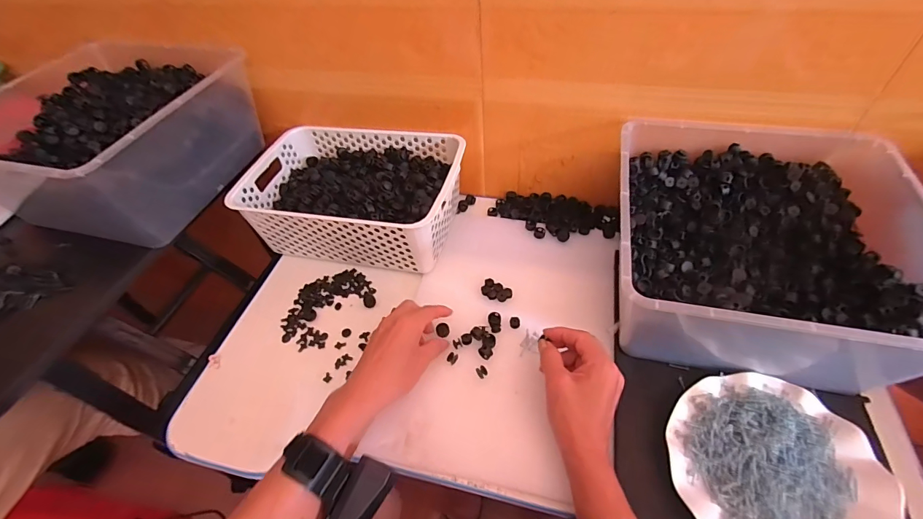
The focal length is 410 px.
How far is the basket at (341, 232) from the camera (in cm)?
63.3
